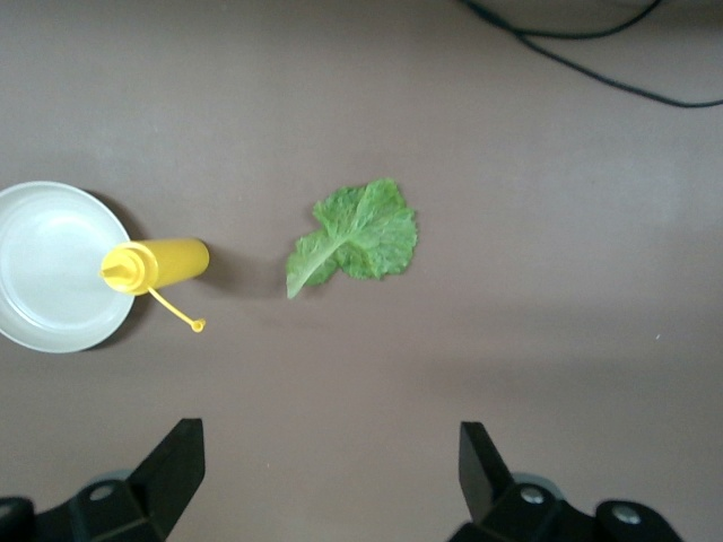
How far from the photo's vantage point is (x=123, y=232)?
49.2 cm

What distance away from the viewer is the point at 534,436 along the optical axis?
552 millimetres

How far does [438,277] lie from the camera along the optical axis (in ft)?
1.728

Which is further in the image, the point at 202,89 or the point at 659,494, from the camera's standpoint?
the point at 659,494

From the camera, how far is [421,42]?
0.492 metres

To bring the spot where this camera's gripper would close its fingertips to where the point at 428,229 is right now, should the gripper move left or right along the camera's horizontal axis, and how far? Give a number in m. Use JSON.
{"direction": "right", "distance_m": 0.087}

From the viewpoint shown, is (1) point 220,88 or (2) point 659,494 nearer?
(1) point 220,88

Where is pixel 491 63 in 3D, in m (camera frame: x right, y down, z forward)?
(0.145, -0.239, 0.495)

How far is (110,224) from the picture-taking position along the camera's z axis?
0.502 meters

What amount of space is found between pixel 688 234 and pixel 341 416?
47.5 cm

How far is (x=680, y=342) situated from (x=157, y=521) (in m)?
0.613

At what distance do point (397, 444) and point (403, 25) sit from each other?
1.645ft

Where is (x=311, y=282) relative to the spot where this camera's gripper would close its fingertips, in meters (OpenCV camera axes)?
(-0.052, -0.048, 0.353)

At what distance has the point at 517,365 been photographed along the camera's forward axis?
54.0 cm

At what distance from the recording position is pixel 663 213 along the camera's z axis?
516mm

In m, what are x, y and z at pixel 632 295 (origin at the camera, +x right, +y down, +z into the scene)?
(0.326, 0.027, 0.529)

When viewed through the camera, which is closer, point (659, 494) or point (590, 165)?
point (590, 165)

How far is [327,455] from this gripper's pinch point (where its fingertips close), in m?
0.430

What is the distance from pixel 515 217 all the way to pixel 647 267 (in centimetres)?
17.4

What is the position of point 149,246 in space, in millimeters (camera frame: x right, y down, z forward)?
(-194, -24, 394)

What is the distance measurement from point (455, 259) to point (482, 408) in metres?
0.192

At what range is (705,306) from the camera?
1.739 feet

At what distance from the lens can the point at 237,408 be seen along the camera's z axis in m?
0.548

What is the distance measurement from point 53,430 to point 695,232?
32.77 inches

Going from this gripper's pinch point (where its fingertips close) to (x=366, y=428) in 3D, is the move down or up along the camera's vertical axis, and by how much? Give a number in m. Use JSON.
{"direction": "down", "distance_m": 0.137}
